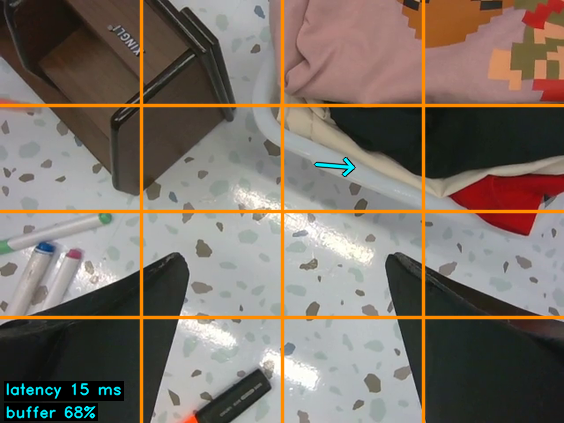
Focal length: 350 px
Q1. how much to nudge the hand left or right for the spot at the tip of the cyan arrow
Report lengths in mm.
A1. Something like 49 mm right.

